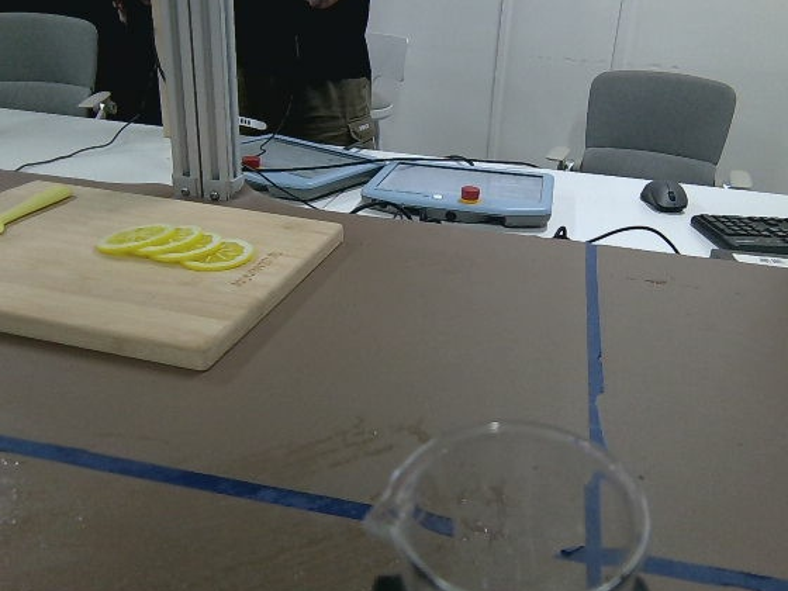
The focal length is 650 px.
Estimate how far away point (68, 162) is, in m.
1.131
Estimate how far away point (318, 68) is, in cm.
159.9
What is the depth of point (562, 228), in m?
0.740
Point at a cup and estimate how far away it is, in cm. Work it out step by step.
Location: (501, 508)
Endpoints: (372, 508), (646, 508)
Size in pixels = 646 − 372 = 274 px
Actual size ≈ 12.9 cm
Distance = focal length × actual size / size in pixels = 650 × 12.9 / 274 = 30.6 cm
